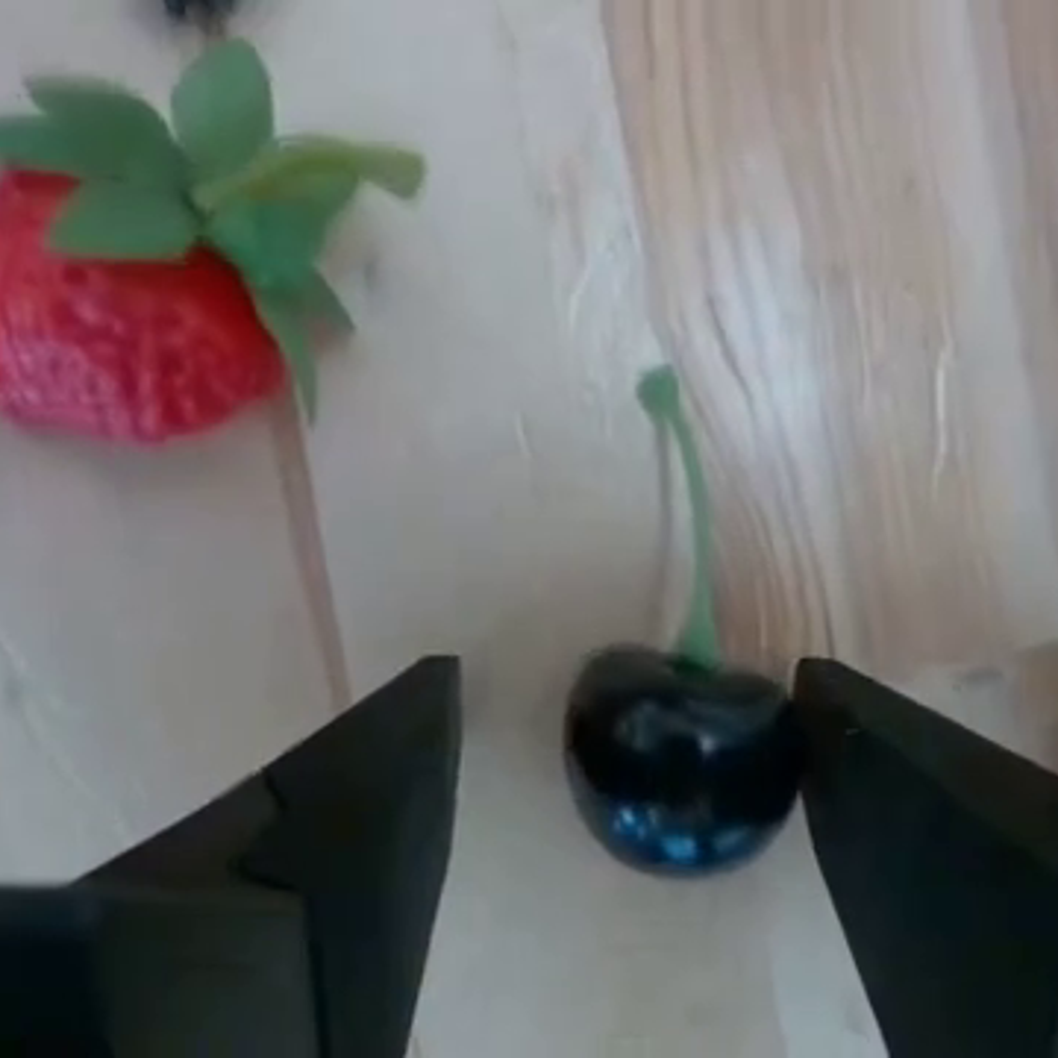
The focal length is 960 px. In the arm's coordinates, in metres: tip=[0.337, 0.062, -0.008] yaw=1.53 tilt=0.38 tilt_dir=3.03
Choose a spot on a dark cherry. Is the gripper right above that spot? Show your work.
Dark cherry: pixel (683, 759)
Where the gripper would land: (633, 697)
Offset right in the image ≈ 0.004 m
Offset up in the image ≈ -0.005 m
Image right, in the arm's axes = (cos(yaw), sin(yaw)) = (cos(1.53), sin(1.53)) = (0.041, 0.999)
Image up, in the arm's axes = (-sin(yaw), cos(yaw)) = (-0.999, 0.041)
Move = offset right × image right + offset up × image up = 0.004 × (0.041, 0.999) + (-0.005) × (-0.999, 0.041) = (0.005, 0.004) m
New position = tip + move = (0.337, 0.062) + (0.005, 0.004) = (0.342, 0.066) m
Length of the move = √(0.005² + 0.004²) = 0.006 m
Lined up (within 0.02 m)? 0.006 < 0.02, so yes
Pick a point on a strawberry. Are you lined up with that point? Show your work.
Strawberry: pixel (145, 280)
Where the gripper would land: (633, 697)
Offset right in the image ≈ -0.047 m
Offset up in the image ≈ 0.041 m
Image right, in the arm's axes = (cos(yaw), sin(yaw)) = (cos(1.53), sin(1.53)) = (0.041, 0.999)
Image up, in the arm's axes = (-sin(yaw), cos(yaw)) = (-0.999, 0.041)
Move = offset right × image right + offset up × image up = -0.047 × (0.041, 0.999) + 0.041 × (-0.999, 0.041) = (-0.043, -0.045) m
New position = tip + move = (0.337, 0.062) + (-0.043, -0.045) = (0.294, 0.017) m
Length of the move = √((-0.043)² + (-0.045)²) = 0.062 m
Lined up (within 0.02 m)? 0.062 ≥ 0.02, so no
